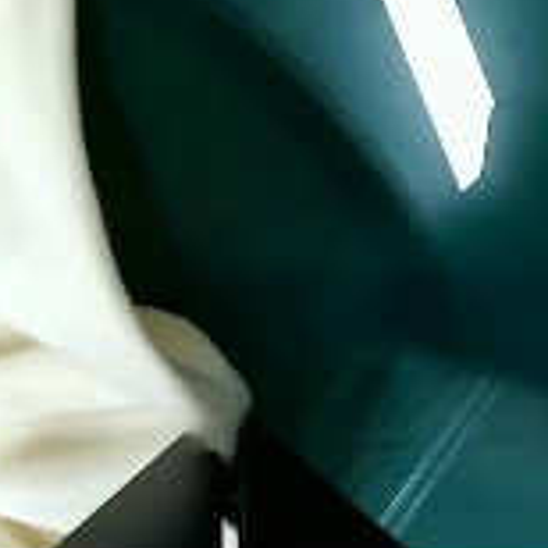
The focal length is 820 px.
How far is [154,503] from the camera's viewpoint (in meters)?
0.119

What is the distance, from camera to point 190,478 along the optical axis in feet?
0.423

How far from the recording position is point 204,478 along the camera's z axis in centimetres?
13.1

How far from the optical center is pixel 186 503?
0.392 ft

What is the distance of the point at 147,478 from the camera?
0.421 ft
